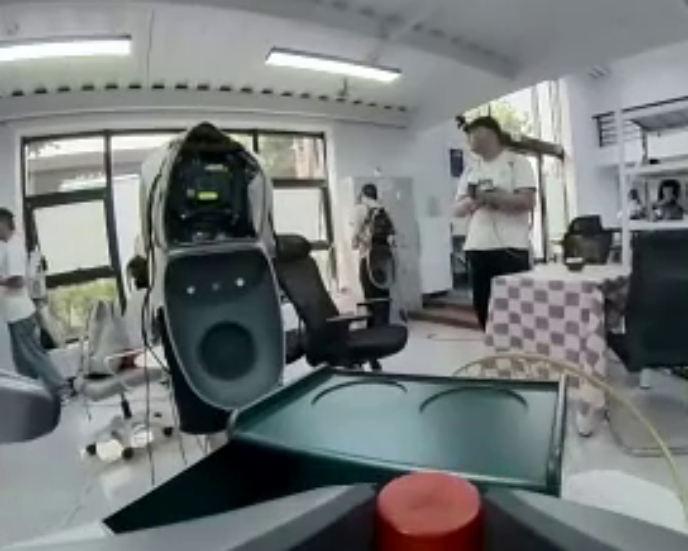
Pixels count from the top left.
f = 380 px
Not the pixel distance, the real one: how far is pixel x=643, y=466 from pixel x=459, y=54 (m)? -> around 3.69 metres
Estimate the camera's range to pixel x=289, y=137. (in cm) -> around 505 centimetres
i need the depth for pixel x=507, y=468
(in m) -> around 0.18 metres
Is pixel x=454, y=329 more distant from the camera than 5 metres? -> no
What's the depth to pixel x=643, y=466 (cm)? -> around 115 centimetres
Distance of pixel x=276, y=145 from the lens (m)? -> around 5.01 metres
